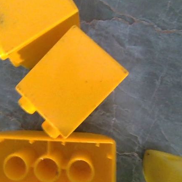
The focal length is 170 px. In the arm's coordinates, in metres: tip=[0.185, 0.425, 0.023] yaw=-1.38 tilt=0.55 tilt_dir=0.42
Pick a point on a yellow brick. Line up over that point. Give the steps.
Yellow brick: at (50, 164)
Going straight down, the gripper lands at: (69, 157)
Offset right in the picture ≈ -0.008 m
Offset up in the picture ≈ 0.000 m
Picture right, in the arm's axes = (cos(yaw), sin(yaw)) = (cos(-1.38), sin(-1.38)) = (0.190, -0.982)
Picture up, in the arm's axes = (-sin(yaw), cos(yaw)) = (0.982, 0.190)
Move = offset right × picture right + offset up × picture up = -0.008 × (0.190, -0.982) + 0.000 × (0.982, 0.190) = (-0.002, 0.008) m
Target = tip + move = (0.185, 0.425) + (-0.002, 0.008) = (0.183, 0.433) m
Length of the move = √((-0.002)² + 0.008²) = 0.008 m
Lined up before moving (within 0.02 m)? 0.008 < 0.02, so yes
